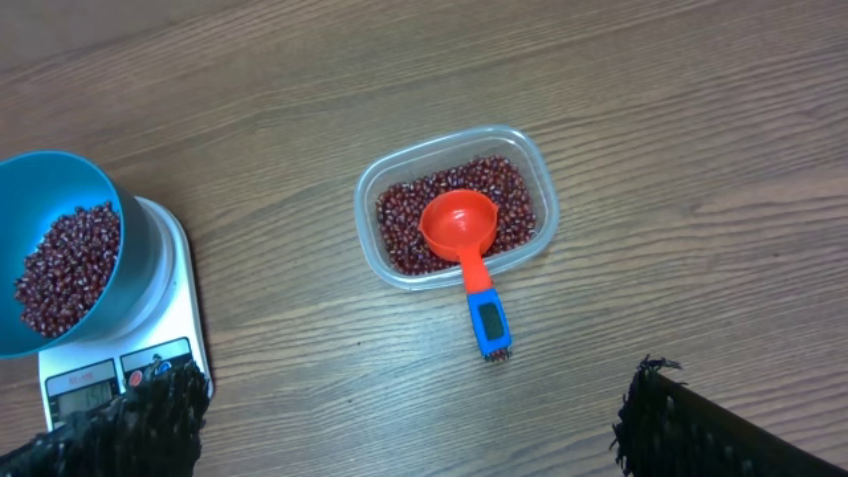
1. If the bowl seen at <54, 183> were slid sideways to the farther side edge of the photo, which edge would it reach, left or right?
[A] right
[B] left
[A]
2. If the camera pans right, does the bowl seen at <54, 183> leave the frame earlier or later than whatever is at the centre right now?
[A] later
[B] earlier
[B]
